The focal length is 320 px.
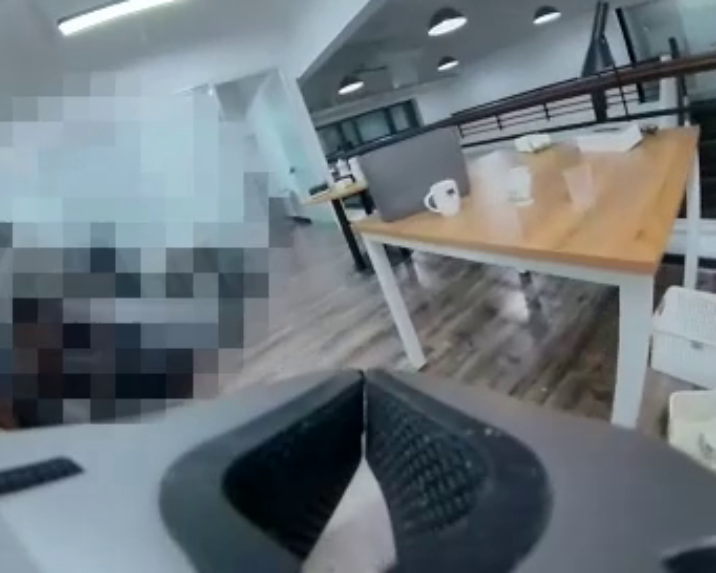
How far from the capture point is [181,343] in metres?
0.154

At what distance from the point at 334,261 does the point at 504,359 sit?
2.192 m

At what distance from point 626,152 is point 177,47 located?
415.1 centimetres

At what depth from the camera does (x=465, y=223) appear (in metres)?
0.803

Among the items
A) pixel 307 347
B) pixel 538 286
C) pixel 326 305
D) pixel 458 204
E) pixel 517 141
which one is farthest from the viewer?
pixel 326 305

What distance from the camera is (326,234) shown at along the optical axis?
14.025 ft

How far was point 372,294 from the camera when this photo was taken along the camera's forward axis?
2.315 meters

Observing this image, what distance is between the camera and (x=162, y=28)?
7.967ft

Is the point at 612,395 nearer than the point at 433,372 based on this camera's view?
Yes

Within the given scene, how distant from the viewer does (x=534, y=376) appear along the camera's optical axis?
1.184 meters

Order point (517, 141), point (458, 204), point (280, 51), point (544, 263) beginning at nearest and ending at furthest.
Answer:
1. point (544, 263)
2. point (458, 204)
3. point (517, 141)
4. point (280, 51)

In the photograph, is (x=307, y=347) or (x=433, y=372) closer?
(x=433, y=372)

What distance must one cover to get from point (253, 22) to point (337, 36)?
1.383 meters

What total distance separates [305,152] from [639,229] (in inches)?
158.26

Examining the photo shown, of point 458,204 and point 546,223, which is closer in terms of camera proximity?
point 546,223

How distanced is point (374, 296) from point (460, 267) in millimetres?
640

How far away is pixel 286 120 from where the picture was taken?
380.8 cm

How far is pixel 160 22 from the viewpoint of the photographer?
237.4 cm

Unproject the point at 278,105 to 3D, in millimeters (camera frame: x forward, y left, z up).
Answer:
(3768, 1122, 2424)

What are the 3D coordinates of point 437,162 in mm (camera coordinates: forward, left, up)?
(953, -263, 397)

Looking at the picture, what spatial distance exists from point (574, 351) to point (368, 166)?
1116 mm

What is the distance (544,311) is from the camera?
4.777ft

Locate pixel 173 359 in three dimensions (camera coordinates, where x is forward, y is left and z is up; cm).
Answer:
(15.4, 9.4, -4.1)
